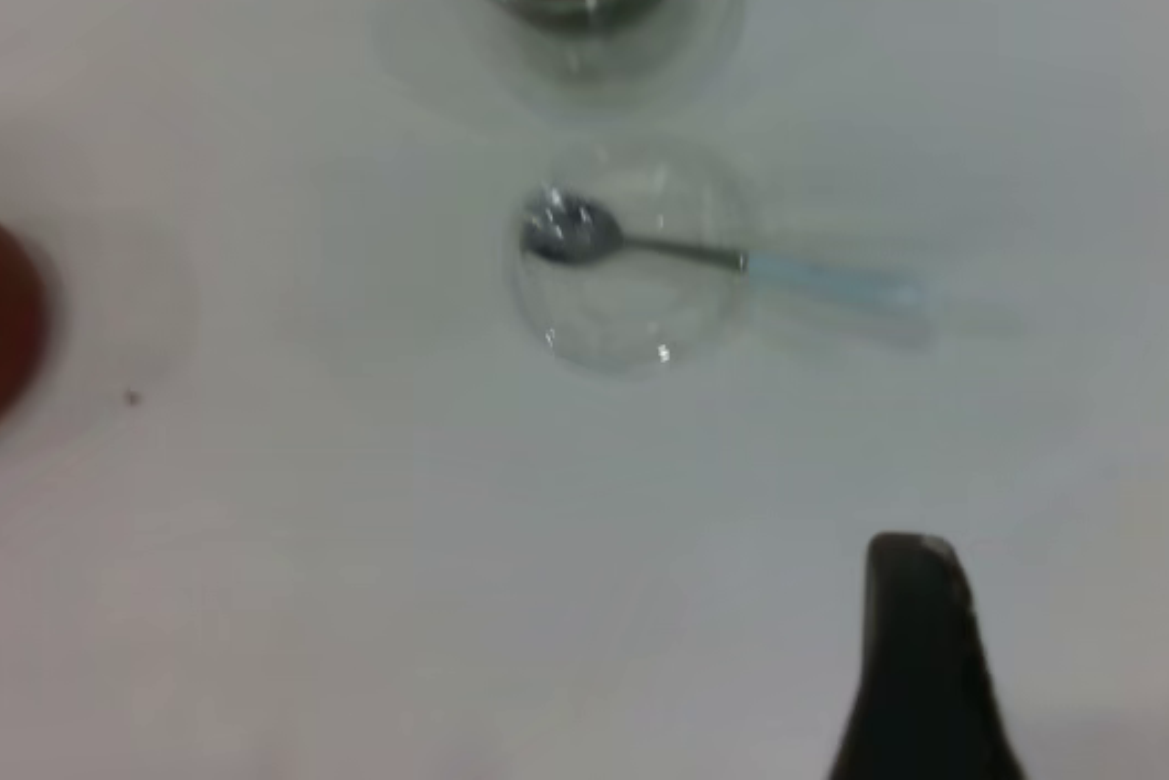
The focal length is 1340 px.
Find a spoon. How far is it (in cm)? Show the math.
Pixel: (566, 228)
Endpoints: (521, 217), (881, 308)
Size in the image = sqrt((881 - 521)^2 + (308 - 217)^2) = 371 px
Physical size: about 12.8 cm
Distance = focal length * physical size / size in the image = 1340 * 12.8 / 371 = 46.2 cm
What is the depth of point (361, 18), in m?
0.509
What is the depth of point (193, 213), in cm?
48.5
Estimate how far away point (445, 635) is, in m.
0.418
